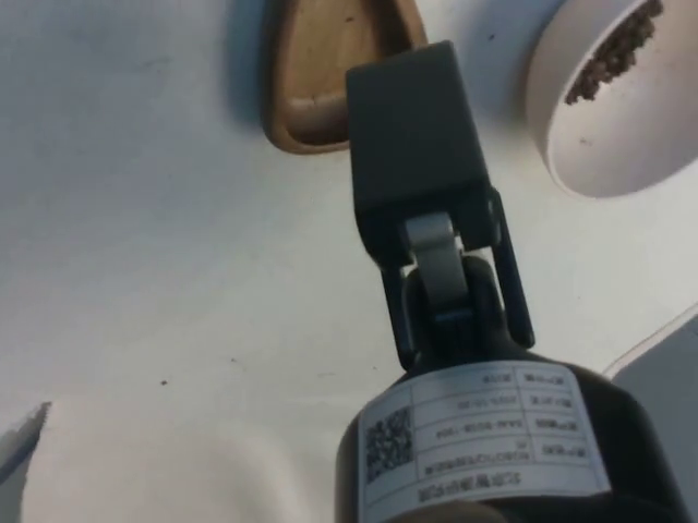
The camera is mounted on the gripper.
Operator: The bowl at (610, 110) to the cloth at (142, 282), how far? Use mm.
Robot: 261 millimetres
Operator: Depth to the bowl at (610, 110), please. Use mm.
Robot: 351 millimetres
Operator: Which is farther away in this picture, the spot at (662, 87) or the spot at (557, 255)?
Robot: the spot at (557, 255)
Operator: Length of the straight line joining the spot at (562, 289) and the cup at (624, 140)? Use mm.
Robot: 167 millimetres
Operator: In three-dimensional space, how far apart are the spot at (286, 294) and the spot at (165, 279)? Use mm.
Robot: 73 millimetres
Operator: What's the z-distance of the cloth at (142, 282) from the camera? Use mm.
Robot: 347 millimetres
Operator: Please report the distance between the lens and the cup at (624, 140). Use mm.
Robot: 348 millimetres
Operator: What's the range from the camera to the spot at (286, 294)? Use mm.
Robot: 392 millimetres
